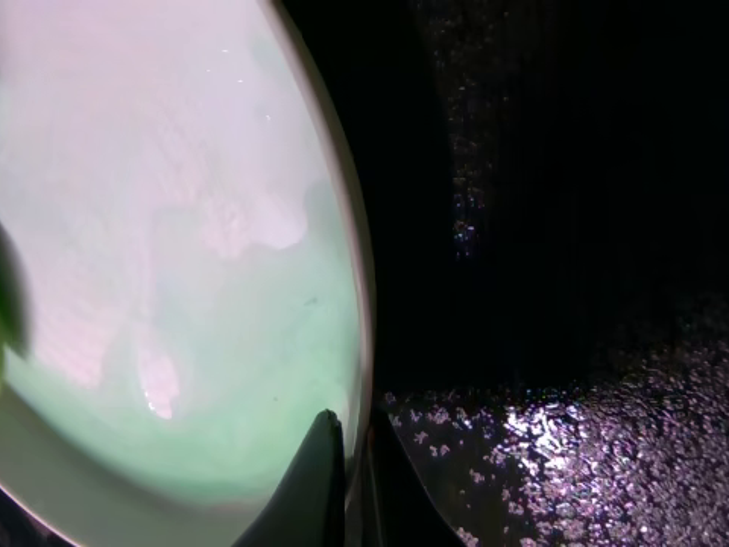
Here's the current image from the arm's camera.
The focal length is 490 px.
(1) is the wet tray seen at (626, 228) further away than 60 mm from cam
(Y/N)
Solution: Y
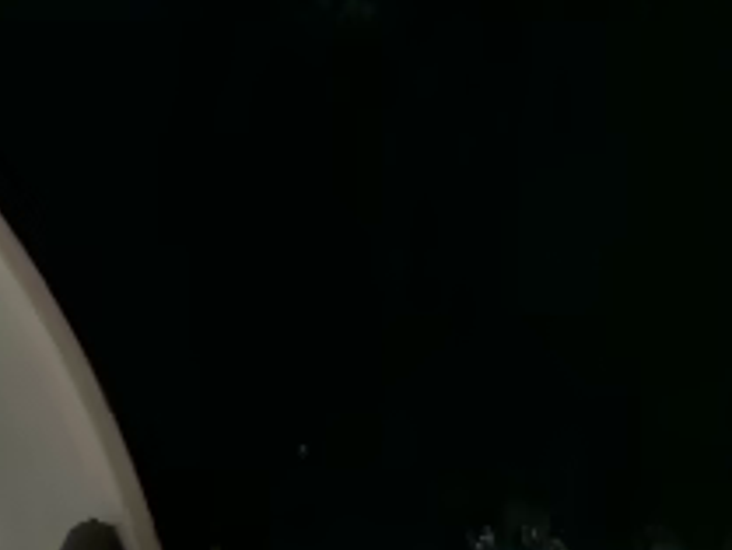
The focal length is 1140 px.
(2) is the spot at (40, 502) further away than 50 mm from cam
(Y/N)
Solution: Y
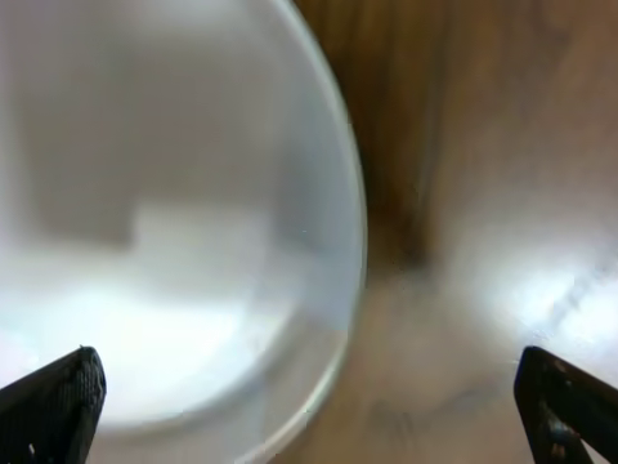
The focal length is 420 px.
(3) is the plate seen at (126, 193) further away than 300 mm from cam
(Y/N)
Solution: N
